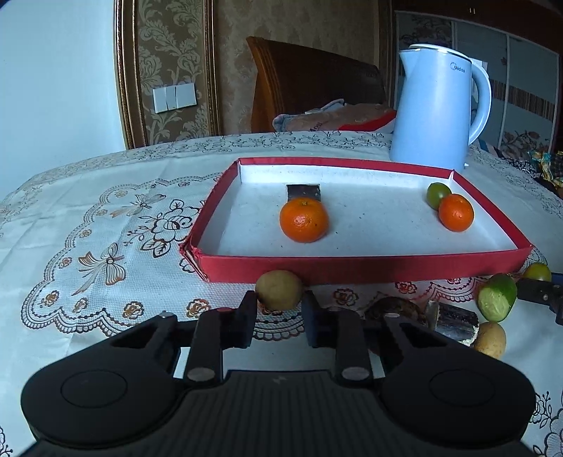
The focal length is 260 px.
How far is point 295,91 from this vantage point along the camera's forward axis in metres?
1.19

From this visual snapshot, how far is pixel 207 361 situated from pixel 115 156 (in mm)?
623

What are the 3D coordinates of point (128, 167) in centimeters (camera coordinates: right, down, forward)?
(-28.2, -12.5, 43.0)

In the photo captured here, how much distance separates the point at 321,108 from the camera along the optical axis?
4.489ft

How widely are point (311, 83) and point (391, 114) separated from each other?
0.65 m

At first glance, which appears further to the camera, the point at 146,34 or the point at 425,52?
the point at 146,34

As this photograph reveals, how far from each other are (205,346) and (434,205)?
299 mm

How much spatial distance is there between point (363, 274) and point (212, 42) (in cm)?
105.0

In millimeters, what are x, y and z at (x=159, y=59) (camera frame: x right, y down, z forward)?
(-407, -595, 689)

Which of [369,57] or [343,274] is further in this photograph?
[369,57]

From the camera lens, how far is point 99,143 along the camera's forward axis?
2.259ft

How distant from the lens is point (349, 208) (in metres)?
0.28

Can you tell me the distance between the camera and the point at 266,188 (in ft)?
1.06

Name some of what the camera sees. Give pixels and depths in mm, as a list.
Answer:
- red tray (352, 269): 178 mm
- tan round fruit (279, 290): 153 mm

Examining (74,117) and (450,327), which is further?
(74,117)

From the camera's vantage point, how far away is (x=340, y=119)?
117.9cm

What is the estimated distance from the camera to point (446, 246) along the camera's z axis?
0.23 meters

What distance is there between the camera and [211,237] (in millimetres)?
221
